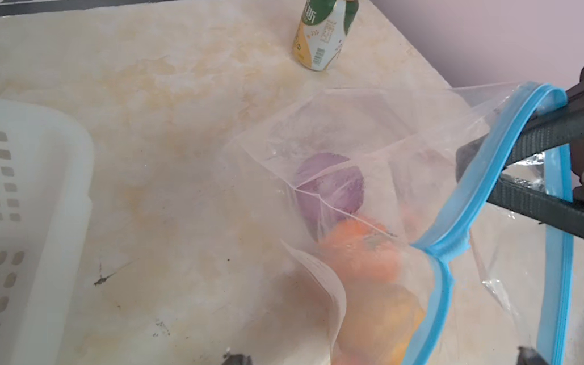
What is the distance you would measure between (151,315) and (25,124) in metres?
0.15

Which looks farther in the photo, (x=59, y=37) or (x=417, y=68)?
(x=417, y=68)

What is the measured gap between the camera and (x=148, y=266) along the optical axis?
0.36 meters

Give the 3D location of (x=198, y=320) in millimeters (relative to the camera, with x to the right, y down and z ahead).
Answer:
(-71, 104, 344)

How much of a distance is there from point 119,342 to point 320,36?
372 millimetres

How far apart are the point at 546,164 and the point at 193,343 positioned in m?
0.29

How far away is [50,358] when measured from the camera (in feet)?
0.73

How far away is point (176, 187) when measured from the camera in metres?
0.40

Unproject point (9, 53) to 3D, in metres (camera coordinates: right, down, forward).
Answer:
(-0.264, -0.119, 0.437)

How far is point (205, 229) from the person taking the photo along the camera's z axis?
387 millimetres

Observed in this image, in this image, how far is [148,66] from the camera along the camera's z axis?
47.4 centimetres

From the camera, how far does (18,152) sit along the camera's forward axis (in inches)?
11.76

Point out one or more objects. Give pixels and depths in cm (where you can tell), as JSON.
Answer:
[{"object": "green-white can", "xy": [327, 21], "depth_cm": 47.6}, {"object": "clear zip-top bag", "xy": [395, 142]}, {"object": "blue zipper", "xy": [442, 284]}, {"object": "purple onion", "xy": [330, 191]}]

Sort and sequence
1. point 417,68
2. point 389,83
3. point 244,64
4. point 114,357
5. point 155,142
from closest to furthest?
point 114,357 → point 155,142 → point 244,64 → point 389,83 → point 417,68

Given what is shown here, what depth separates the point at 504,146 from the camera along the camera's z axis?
0.395ft

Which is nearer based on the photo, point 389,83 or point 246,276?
point 246,276

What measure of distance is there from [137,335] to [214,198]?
12.7 cm

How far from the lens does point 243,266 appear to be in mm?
376
